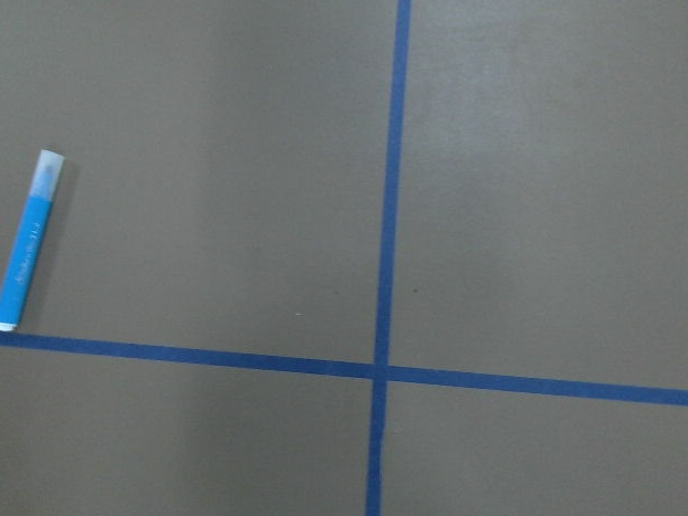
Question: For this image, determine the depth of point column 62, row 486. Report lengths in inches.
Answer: 13.8

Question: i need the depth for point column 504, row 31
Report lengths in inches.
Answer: 14.8

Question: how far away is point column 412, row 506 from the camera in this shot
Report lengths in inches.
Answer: 13.2

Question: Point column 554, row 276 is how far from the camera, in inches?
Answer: 13.7

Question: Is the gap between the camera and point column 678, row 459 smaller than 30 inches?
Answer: Yes

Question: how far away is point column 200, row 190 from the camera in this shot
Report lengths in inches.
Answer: 14.7

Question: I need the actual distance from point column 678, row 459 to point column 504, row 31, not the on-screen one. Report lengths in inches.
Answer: 12.4

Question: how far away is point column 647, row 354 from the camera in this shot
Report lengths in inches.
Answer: 13.3

